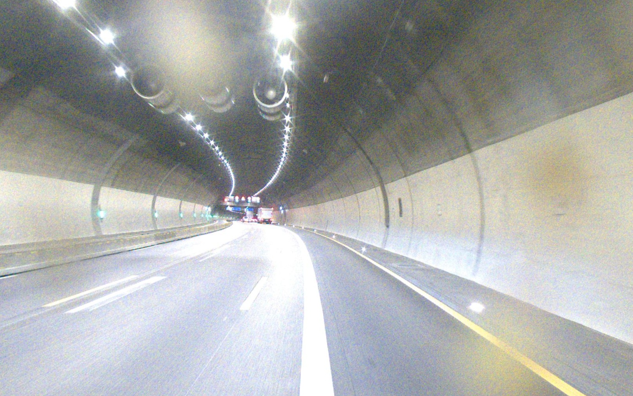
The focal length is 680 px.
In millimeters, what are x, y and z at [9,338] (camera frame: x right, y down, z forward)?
(-3807, 1667, 8498)

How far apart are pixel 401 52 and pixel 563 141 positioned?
6767 mm

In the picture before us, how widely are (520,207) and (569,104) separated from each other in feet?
12.0

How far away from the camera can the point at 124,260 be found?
899 inches

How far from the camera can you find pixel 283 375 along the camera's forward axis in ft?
21.4

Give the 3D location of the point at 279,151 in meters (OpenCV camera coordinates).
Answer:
(-3.73, -4.45, 68.38)

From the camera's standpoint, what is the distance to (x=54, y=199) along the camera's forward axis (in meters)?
35.0

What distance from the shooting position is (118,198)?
4823 cm

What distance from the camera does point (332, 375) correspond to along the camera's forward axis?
654cm

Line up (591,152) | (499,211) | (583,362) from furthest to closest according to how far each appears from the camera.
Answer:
(499,211) → (591,152) → (583,362)

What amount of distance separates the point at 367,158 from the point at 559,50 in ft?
80.1

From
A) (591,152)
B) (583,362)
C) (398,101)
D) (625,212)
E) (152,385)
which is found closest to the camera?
(152,385)

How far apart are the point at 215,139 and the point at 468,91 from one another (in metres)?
47.2

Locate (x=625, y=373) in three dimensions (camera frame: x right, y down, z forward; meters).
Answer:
(2.92, 1.58, 6.33)

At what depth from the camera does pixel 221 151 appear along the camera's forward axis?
69.1 metres

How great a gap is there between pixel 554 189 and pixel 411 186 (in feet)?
48.0

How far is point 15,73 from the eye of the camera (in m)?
23.7

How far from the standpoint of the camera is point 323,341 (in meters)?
8.31

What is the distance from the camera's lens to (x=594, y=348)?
24.9 ft

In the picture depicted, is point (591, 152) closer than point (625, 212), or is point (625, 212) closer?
point (625, 212)

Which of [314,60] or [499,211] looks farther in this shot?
[314,60]

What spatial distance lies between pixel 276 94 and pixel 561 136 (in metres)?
20.1

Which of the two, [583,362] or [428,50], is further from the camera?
[428,50]
